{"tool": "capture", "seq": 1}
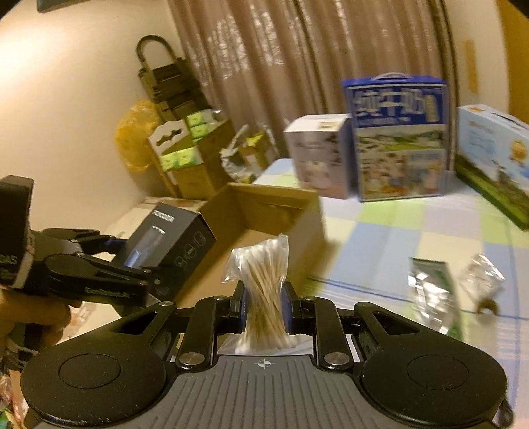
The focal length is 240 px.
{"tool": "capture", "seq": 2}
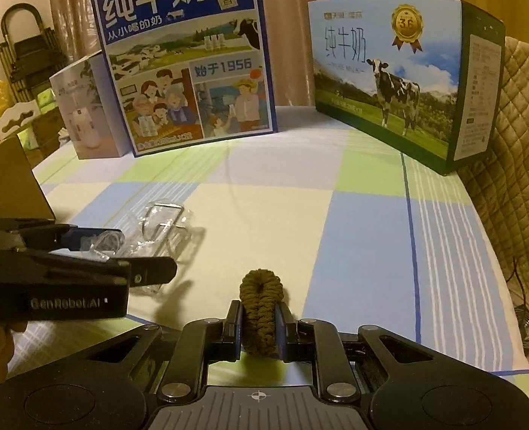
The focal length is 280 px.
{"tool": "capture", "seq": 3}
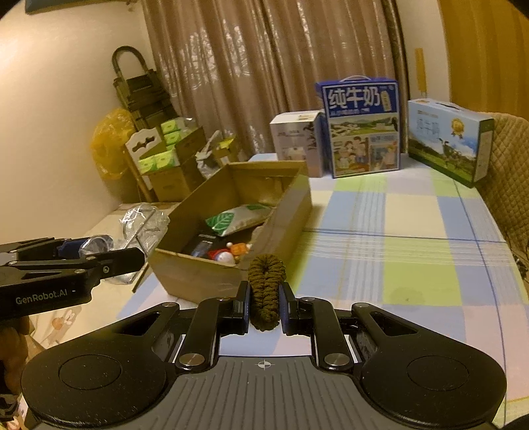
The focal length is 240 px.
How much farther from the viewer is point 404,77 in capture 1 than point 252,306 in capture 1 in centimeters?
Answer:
roughly 24.2 cm
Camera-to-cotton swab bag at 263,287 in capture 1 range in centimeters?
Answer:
roughly 13.9 cm
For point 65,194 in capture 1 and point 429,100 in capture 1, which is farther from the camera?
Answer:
point 65,194 in capture 1
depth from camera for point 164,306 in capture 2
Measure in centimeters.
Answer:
roughly 18.4 cm
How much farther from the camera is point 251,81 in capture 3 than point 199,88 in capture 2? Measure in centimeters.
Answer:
120.1 cm
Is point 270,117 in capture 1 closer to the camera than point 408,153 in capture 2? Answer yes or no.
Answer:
no
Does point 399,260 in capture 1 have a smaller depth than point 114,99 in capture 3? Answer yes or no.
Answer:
yes
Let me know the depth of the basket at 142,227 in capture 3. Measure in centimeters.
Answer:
roughly 20.4 cm
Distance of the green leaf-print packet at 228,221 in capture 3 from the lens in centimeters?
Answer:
roughly 52.9 cm
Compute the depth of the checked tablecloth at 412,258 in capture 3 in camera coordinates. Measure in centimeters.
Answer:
roughly 41.1 cm
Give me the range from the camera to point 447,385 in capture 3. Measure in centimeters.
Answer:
roughly 3.7 cm
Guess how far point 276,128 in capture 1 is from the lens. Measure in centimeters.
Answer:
roughly 175.4 cm
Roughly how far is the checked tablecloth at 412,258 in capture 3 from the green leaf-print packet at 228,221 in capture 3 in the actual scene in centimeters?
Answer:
roughly 38.8 cm
